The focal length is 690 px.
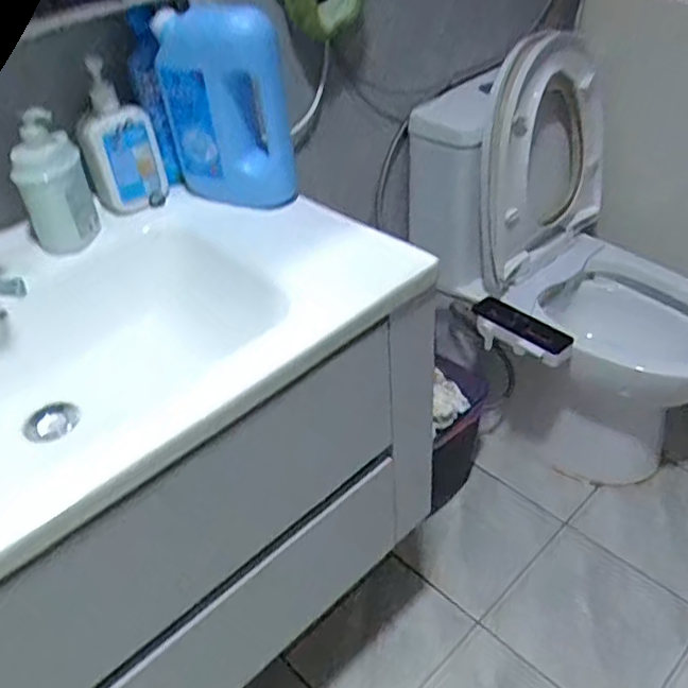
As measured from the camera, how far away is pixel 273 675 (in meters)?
1.183

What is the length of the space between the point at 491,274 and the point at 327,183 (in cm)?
37.3

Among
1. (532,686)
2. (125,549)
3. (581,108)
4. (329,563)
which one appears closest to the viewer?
(125,549)

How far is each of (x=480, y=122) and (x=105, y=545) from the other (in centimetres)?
89.9

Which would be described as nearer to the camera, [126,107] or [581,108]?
[126,107]

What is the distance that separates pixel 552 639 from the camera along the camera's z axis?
3.992ft

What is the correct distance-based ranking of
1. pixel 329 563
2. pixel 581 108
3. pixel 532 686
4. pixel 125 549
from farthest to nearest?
1. pixel 581 108
2. pixel 532 686
3. pixel 329 563
4. pixel 125 549

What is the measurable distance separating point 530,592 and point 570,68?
94.6 centimetres

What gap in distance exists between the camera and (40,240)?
828mm

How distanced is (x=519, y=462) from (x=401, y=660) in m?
0.539

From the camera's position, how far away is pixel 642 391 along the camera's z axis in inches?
49.50

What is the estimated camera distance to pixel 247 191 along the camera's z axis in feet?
2.842

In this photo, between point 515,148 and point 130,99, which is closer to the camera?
point 130,99

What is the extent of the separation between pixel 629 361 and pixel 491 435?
1.507 ft

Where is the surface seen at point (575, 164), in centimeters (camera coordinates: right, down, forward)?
(49.8, -38.6, 148.0)

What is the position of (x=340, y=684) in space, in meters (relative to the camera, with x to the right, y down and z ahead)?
(-0.007, 0.595, 1.207)

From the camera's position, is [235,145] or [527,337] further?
[527,337]

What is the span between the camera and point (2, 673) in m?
0.713

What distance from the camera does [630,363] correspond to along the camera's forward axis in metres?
1.193

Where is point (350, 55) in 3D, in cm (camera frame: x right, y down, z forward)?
(1.2, -48.4, 116.0)

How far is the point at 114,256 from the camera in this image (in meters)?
0.826

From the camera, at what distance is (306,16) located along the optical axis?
1.009m

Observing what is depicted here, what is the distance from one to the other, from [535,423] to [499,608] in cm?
42.0
